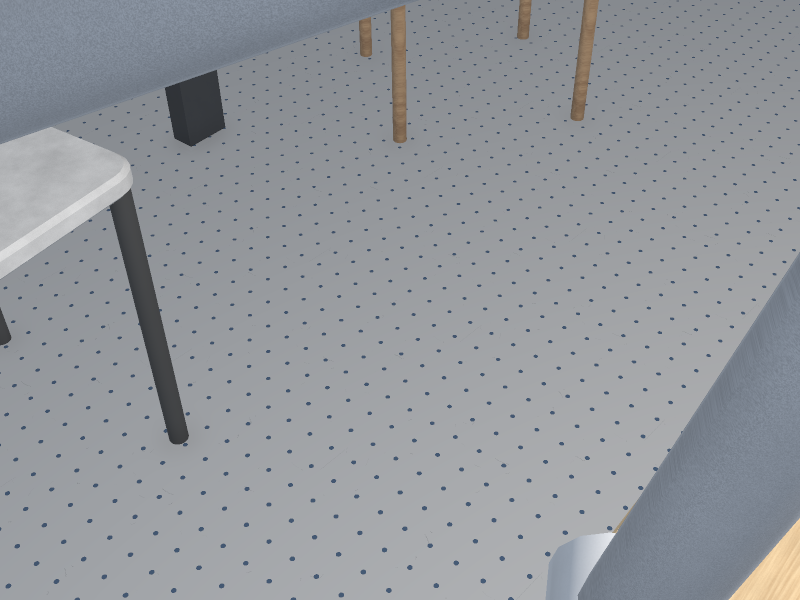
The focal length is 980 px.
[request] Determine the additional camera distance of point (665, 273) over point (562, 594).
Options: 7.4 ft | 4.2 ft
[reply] 4.2 ft
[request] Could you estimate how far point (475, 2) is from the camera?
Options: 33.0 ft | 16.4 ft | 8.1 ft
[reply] 8.1 ft
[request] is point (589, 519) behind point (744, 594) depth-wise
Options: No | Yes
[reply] Yes
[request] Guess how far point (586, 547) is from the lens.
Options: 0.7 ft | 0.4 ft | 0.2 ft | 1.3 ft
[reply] 1.3 ft
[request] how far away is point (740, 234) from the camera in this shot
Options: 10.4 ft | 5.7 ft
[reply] 5.7 ft
